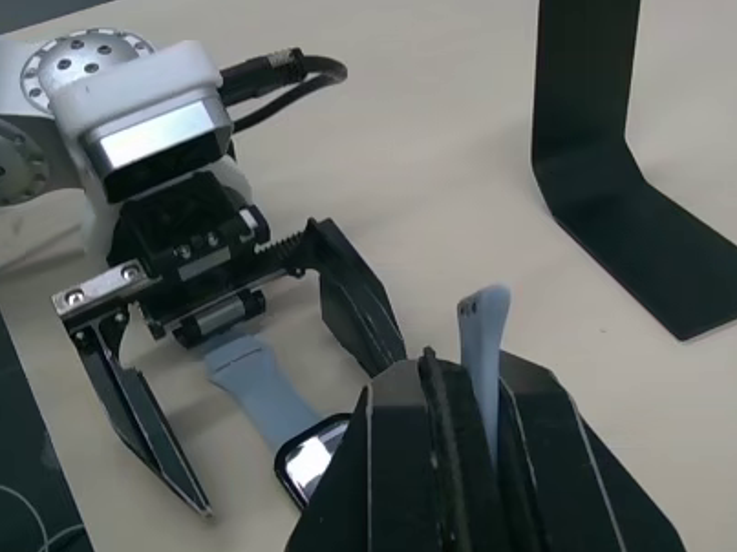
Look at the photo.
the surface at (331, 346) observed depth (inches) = 11.3
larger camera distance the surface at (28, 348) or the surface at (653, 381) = surface at (28, 348)
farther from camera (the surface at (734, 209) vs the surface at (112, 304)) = surface at (734, 209)
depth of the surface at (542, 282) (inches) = 11.8
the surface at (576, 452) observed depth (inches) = 2.7
